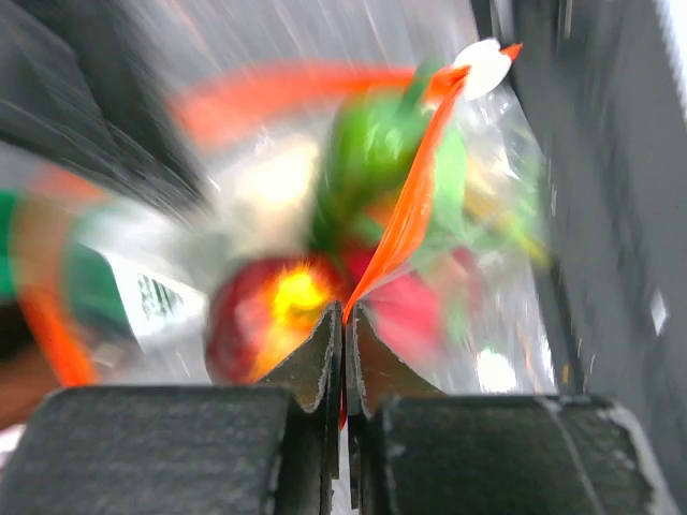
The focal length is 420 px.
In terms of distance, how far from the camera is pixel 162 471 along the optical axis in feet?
0.099

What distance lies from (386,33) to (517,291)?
0.261m

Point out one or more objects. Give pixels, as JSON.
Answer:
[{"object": "small white slider", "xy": [483, 67]}, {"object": "red-orange zipper", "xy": [413, 205]}]

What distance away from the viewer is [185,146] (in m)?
0.142

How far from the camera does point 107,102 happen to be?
12.5cm

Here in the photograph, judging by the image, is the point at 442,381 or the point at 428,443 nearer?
the point at 428,443

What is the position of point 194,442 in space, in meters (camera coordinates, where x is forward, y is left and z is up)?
(0.031, 0.012, -0.014)

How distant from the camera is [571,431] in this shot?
0.032 metres

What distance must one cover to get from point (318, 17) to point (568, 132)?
0.256m

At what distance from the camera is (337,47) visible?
0.402 metres

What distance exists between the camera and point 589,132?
0.334m

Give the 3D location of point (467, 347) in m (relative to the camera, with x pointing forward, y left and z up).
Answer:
(0.369, -0.103, -0.077)

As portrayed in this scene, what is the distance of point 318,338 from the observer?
0.353ft

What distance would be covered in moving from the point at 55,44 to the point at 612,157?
360 mm

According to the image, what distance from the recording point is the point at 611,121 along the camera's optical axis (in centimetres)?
32.9

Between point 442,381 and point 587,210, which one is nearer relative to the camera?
point 587,210

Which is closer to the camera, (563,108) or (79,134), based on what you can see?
(79,134)

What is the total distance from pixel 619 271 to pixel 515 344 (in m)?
0.099
